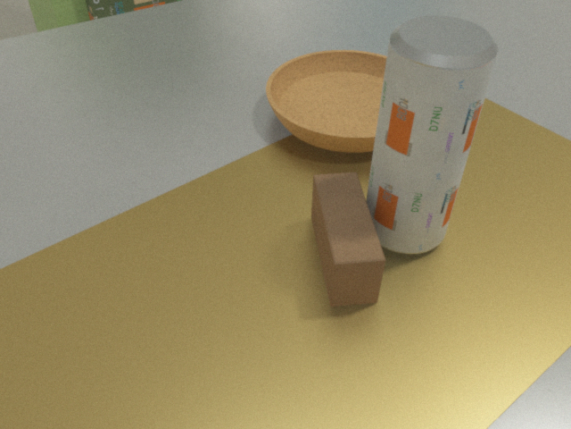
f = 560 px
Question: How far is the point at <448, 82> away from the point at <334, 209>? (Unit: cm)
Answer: 9.8

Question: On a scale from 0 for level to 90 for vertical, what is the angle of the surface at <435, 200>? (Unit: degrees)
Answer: 90

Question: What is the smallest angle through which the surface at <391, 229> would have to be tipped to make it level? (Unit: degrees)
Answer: 90

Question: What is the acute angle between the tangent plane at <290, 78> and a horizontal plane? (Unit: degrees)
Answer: 61

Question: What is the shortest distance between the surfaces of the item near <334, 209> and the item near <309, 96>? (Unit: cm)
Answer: 6.0

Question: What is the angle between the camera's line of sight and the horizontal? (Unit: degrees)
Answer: 43

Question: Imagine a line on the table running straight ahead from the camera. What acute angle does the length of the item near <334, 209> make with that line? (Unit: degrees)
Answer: 7

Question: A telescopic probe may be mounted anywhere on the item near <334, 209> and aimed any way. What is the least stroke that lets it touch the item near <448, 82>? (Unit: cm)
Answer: 0.5

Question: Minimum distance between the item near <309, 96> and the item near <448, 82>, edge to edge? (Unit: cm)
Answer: 4.8

